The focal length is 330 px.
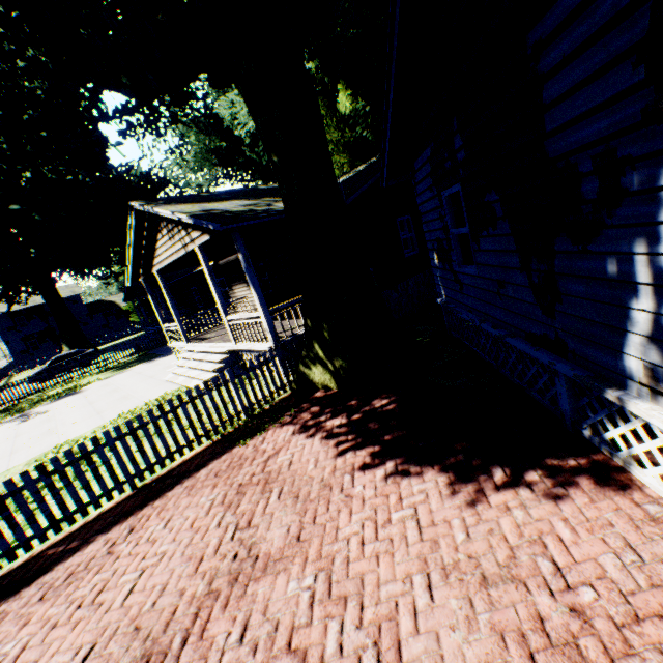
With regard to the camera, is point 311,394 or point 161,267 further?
point 161,267

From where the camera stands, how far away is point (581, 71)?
2.64 metres

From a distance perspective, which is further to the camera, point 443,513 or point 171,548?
point 171,548

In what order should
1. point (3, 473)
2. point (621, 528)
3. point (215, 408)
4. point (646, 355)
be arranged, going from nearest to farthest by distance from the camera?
point (646, 355) < point (621, 528) < point (215, 408) < point (3, 473)

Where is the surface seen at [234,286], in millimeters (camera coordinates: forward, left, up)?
(20500, 5990, 2787)

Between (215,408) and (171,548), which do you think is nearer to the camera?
(171,548)

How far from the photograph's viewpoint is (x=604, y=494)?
3379 millimetres

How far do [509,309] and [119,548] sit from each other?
22.2 ft

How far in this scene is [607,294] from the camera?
120 inches

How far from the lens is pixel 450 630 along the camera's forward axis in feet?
8.76

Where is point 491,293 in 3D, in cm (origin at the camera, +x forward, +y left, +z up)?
(558, -270, 64)

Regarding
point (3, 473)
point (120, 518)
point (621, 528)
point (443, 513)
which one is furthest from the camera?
point (3, 473)

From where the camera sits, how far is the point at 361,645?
2.75 metres

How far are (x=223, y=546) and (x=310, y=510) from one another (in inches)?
46.4

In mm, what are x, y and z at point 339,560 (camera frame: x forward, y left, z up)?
(3557, -83, -2462)

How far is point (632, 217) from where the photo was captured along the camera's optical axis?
2.56 meters

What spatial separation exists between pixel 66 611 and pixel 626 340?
267 inches

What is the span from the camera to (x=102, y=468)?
759 centimetres

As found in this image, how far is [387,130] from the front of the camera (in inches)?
284

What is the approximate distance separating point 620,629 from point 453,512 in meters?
1.52

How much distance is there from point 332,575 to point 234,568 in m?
1.25

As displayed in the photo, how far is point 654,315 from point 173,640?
523 centimetres

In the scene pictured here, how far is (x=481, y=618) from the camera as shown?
8.79 feet
